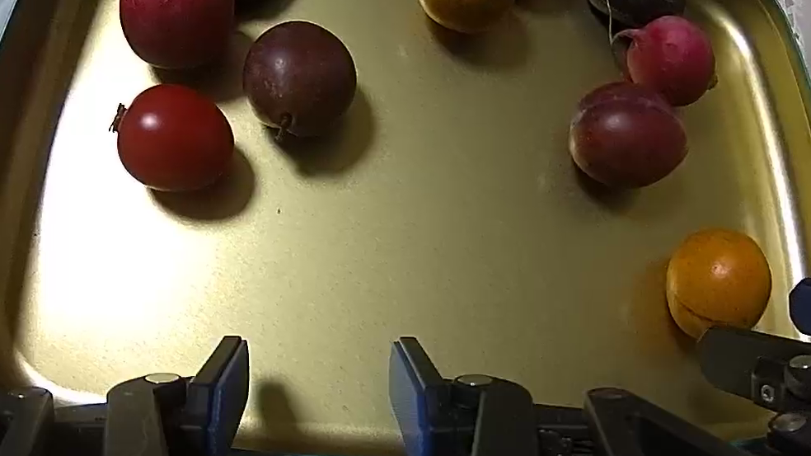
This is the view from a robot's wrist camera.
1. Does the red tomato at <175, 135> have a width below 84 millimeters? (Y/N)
Y
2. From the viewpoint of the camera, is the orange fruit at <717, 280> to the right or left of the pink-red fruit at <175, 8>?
right
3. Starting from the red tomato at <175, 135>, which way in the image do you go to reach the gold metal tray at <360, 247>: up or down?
down
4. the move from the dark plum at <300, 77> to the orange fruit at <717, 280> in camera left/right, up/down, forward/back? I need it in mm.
right 134; down 64; back 20
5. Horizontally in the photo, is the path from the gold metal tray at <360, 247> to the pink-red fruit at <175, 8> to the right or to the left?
left
